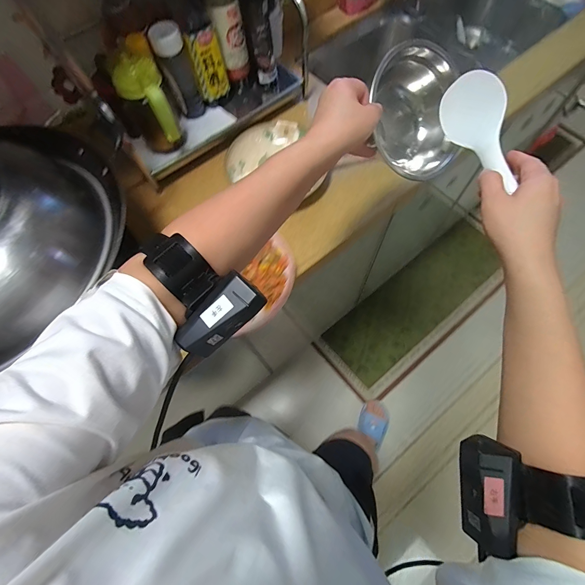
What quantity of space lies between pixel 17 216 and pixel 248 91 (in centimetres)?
54.7

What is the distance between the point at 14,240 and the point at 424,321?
4.367 feet

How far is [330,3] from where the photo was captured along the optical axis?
0.890 meters

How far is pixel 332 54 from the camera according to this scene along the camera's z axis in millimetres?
875

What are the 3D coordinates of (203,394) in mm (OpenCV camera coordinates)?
(-334, 384, 1195)

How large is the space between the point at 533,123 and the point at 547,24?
10.38 inches

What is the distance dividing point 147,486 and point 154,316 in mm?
104

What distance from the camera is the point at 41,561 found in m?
0.132

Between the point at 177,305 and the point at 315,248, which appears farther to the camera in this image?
the point at 315,248

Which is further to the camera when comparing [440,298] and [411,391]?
[440,298]

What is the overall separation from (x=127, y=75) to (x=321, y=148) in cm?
44.0

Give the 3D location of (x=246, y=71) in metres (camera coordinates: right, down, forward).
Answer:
(-0.100, -0.476, 0.685)

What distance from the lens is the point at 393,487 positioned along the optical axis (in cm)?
112.9

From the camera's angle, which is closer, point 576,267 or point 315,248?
point 315,248

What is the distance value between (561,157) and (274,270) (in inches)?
83.24

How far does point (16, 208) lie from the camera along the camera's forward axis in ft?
1.247

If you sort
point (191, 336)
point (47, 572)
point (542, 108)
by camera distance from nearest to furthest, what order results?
point (47, 572) → point (191, 336) → point (542, 108)

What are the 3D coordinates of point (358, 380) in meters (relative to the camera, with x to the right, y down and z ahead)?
(0.263, 0.350, 1.269)

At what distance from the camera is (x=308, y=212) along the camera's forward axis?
0.614 meters

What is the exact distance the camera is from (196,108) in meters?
0.662

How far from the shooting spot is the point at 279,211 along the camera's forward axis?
0.930 feet

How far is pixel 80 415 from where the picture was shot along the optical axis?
0.164m

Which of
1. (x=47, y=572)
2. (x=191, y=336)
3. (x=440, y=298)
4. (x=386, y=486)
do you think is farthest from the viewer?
(x=440, y=298)
